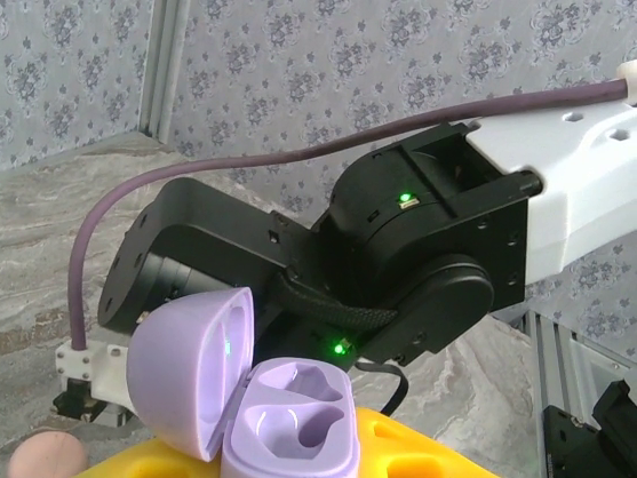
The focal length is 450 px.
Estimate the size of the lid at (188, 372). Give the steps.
Actual size ≈ 2.5 cm
Endpoints: (184, 452), (193, 294)
Size in pixels = sqrt((193 - 184)^2 + (452 - 294)^2) = 158 px
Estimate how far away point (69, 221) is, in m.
0.539
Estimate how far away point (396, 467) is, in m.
0.069
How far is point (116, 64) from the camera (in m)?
0.700
